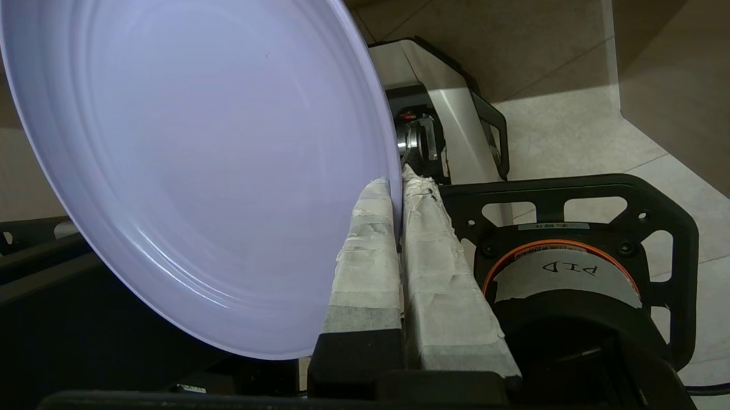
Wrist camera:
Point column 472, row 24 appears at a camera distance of 85.9 cm.
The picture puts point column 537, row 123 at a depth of 90.1 cm.
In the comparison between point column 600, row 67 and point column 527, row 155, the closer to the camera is point column 600, row 67.
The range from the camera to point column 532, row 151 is 93.2 cm.
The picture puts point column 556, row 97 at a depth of 86.2 cm.
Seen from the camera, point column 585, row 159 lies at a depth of 90.0 cm.
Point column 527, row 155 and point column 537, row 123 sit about 8.2 cm from each other.
